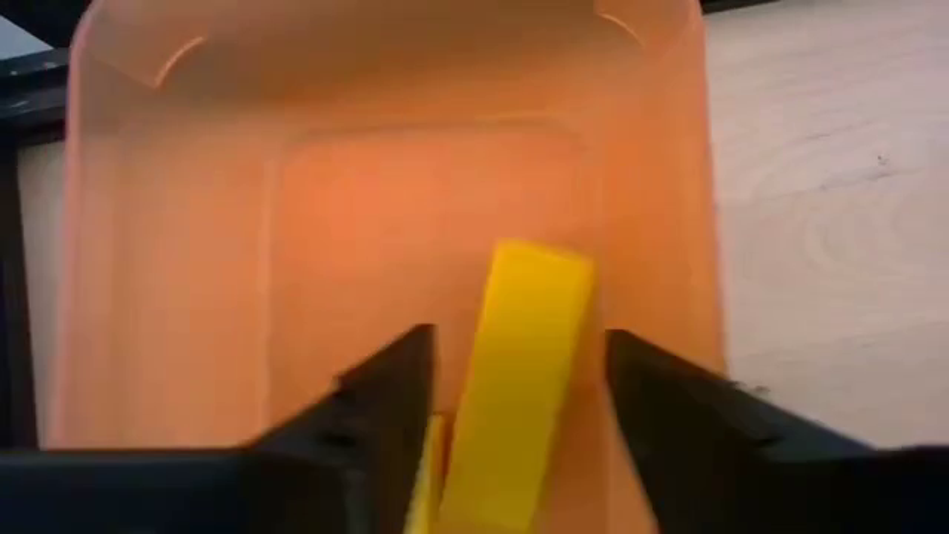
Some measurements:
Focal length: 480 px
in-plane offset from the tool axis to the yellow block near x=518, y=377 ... 0 centimeters to the left, then 1 centimeter down
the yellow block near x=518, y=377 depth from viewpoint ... 12 centimeters
